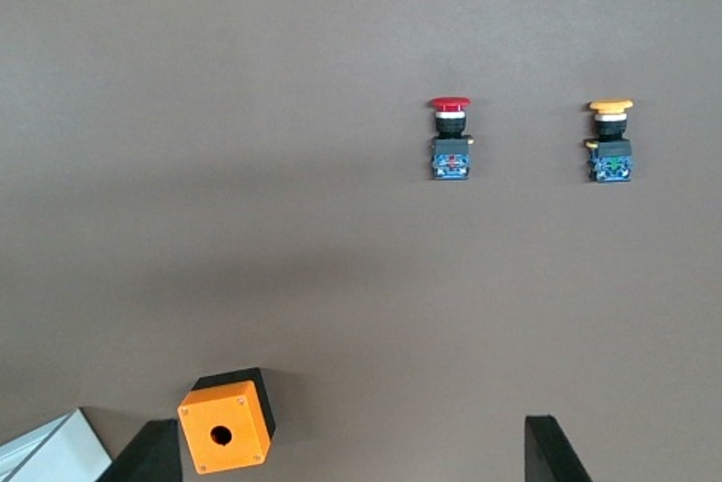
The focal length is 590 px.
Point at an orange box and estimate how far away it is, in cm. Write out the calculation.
Location: (227, 423)
Endpoints: (218, 374), (235, 466)
Span in pixels = sqrt((235 - 218)**2 + (466 - 374)**2) = 94 px
Actual span ~ 9.7 cm
Depth = focal length * actual span / span in pixels = 590 * 9.7 / 94 = 60.9 cm
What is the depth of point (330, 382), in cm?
64.0
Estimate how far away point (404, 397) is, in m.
0.643
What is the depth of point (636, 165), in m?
0.586
